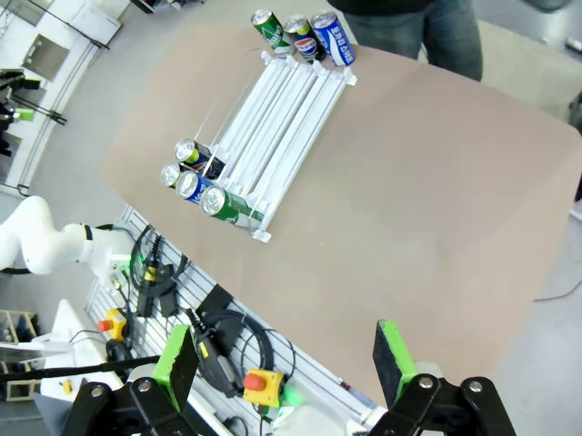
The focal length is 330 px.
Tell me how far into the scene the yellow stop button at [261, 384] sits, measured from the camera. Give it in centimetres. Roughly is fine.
64 centimetres
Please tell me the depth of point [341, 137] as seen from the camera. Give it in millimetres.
611 millimetres
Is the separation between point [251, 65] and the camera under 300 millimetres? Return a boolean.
False
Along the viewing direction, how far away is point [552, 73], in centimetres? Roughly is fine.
118 centimetres
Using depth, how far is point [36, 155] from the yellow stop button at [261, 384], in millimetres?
4462 millimetres
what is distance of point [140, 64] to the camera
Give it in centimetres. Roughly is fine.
264 centimetres
